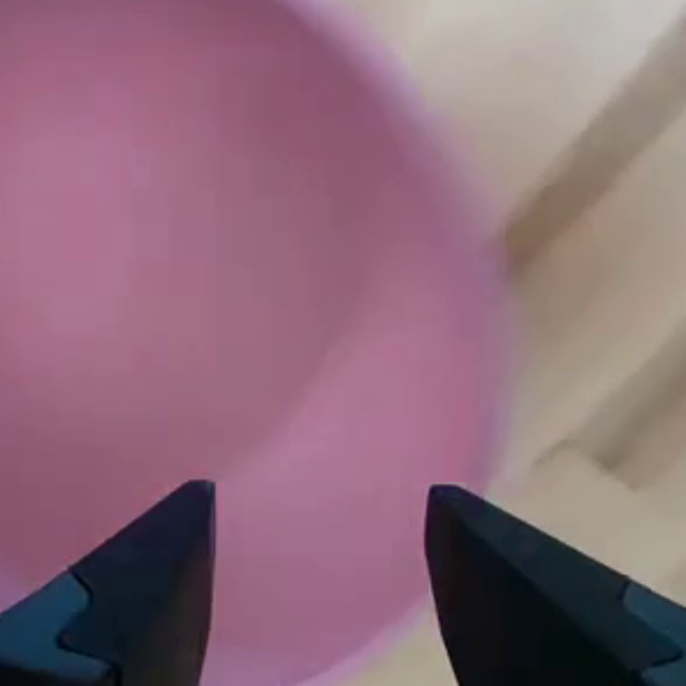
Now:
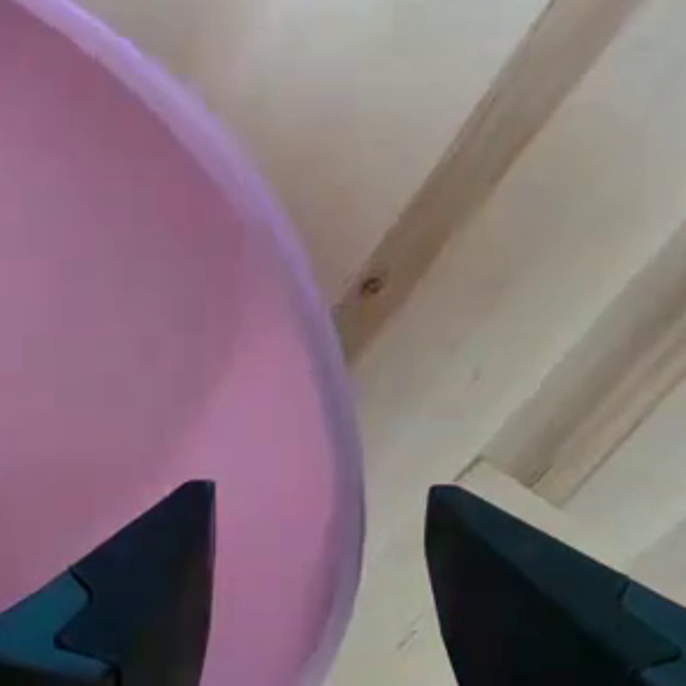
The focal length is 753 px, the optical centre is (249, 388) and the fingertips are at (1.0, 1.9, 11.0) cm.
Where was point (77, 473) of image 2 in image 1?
[192, 435]
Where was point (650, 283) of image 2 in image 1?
out of view
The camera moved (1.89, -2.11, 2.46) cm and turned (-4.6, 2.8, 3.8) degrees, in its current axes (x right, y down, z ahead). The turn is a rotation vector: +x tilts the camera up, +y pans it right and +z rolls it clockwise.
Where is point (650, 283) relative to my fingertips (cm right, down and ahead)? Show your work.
Same point in image 1: out of view, so can't triangulate
Estimated depth ≈ 14.2 cm
Right of the camera = (x − centre x) × depth ÷ focal length = (650 − 249) × 14.2 ÷ 753 = 7.6 cm
Down from the camera = (y − centre y) × depth ÷ focal length = (283 − 388) × 14.2 ÷ 753 = -2.0 cm
Offset = (right, down, depth) − fingertips = (7.6, -2.0, 14.2) − (1.0, 1.9, 11.0) = (6.6, -3.9, 3.2) cm
Would the fingertips close on that exact spot? no
